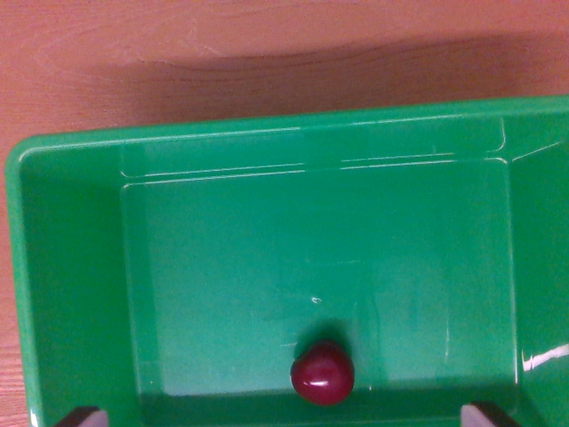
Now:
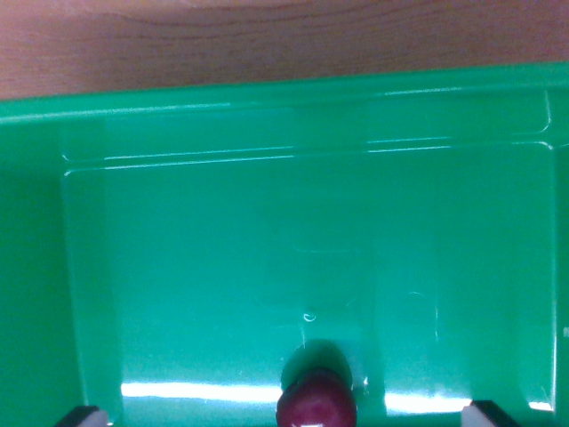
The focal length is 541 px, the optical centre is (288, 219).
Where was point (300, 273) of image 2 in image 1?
[309, 265]
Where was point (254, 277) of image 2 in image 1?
[272, 269]
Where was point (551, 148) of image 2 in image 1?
[506, 162]
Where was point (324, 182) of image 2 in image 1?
[327, 192]
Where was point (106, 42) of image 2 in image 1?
[155, 84]
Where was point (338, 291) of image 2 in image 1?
[339, 279]
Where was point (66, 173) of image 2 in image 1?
[124, 186]
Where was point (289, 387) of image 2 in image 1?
[301, 354]
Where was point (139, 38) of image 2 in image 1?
[181, 81]
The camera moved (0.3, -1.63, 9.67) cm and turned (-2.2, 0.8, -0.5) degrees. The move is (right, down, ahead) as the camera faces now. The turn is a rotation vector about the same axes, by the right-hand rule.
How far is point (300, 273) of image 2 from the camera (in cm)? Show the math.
Same point in image 1: (309, 265)
Lens distortion: small
With the camera's turn undone = (309, 265) rotated by (2.2, -0.8, 0.5) degrees = (301, 244)
Disparity in y = 244 - 273 = -29 px
Pixels from centre = 244 - 219 = 25 px
Depth = (focal length * move down - pixels from centre * move ahead) / disparity = (541 * (-1.63) - 25 * 9.67) / (-29) = (-881.83 - 241.75) / (-29) = -1123.58 / (-29) = 38.7 cm
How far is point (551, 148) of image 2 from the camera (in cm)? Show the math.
Same point in image 1: (506, 162)
Lens distortion: small
With the camera's turn undone = (506, 162) rotated by (2.2, -0.8, 0.5) degrees = (499, 143)
Disparity in x = 499 - 551 = -52 px
Pixels from centre = 499 - 288 = 211 px
Depth = (focal length * move right - pixels from centre * move ahead) / disparity = (541 * 0.3 - 211 * 9.67) / (-52) = (162.3 - 2040.37) / (-52) = -1878.07 / (-52) = 36.1 cm
